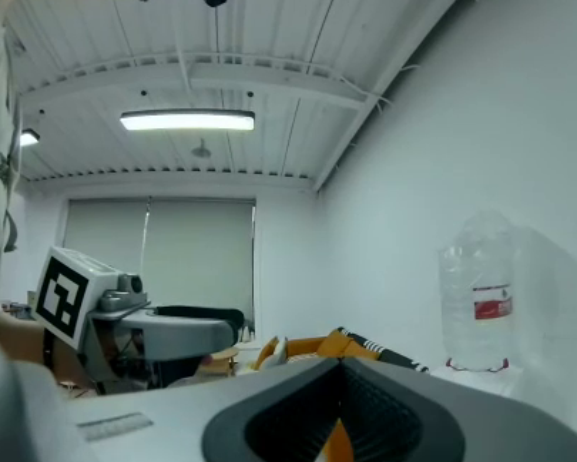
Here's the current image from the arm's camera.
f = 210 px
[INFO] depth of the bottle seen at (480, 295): 45 centimeters
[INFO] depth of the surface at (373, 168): 184 centimeters
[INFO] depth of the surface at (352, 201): 227 centimeters
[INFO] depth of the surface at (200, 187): 340 centimeters
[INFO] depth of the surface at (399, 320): 131 centimeters
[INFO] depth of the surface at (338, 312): 251 centimeters
